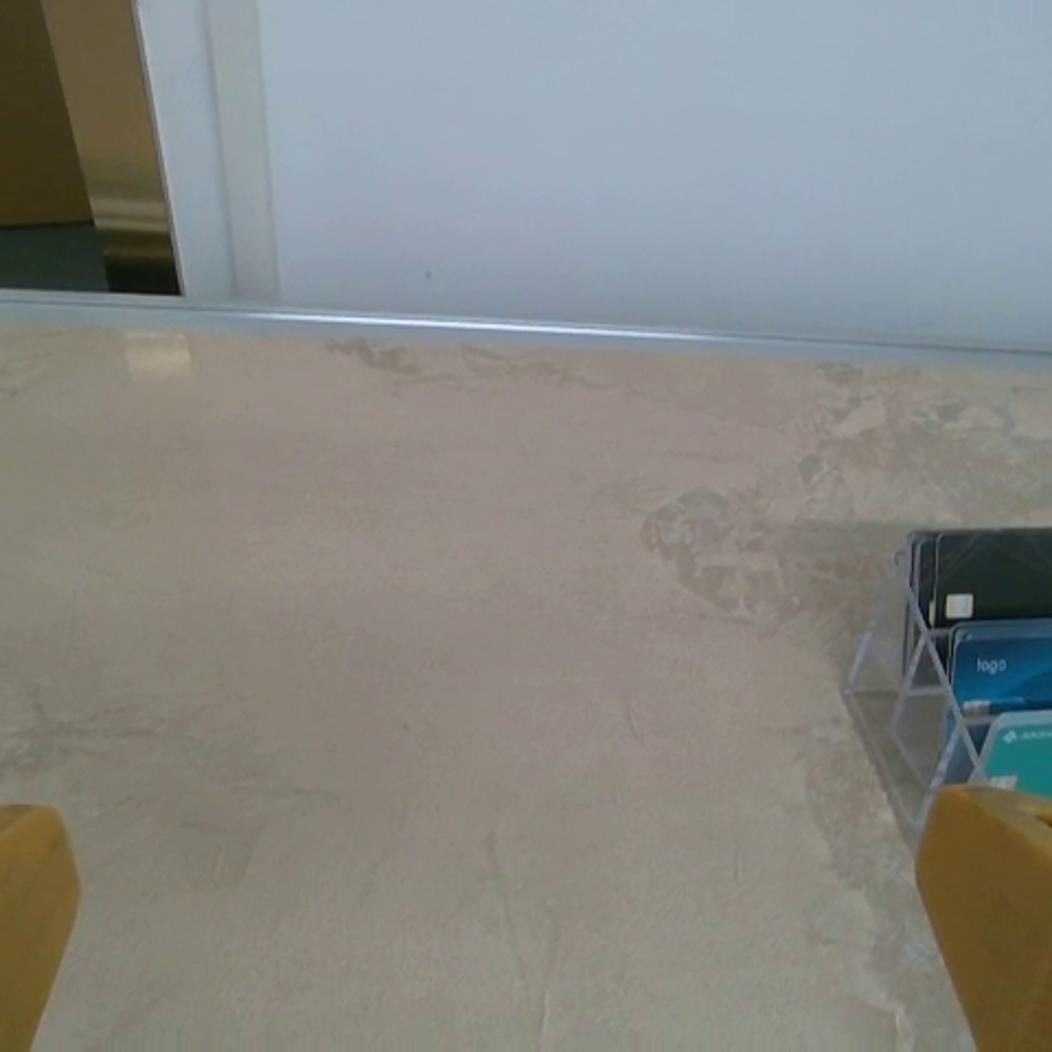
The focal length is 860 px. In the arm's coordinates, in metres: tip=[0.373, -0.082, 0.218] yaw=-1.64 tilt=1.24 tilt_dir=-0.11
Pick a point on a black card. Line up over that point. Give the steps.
Black card: pixel (1026, 575)
Spot straight below the gripper: below the image
Error right in the image ≈ 0.223 m
Error up in the image ≈ 0.175 m
Image right, in the arm's axes = (cos(yaw), sin(yaw)) = (cos(-1.64), sin(-1.64)) = (-0.069, -0.998)
Image up, in the arm's axes = (-sin(yaw), cos(yaw)) = (0.998, -0.069)
Move = error right * image right + error up * image up = 0.223 * (-0.069, -0.998) + 0.175 * (0.998, -0.069) = (0.159, -0.235) m
Goal = tip + move = (0.373, -0.082) + (0.159, -0.235) = (0.532, -0.317) m
Distance to move = sqrt(0.159^2 + (-0.235)^2) = 0.284 m
Lined up already (within 0.02 m)? 0.284 >= 0.02, so no
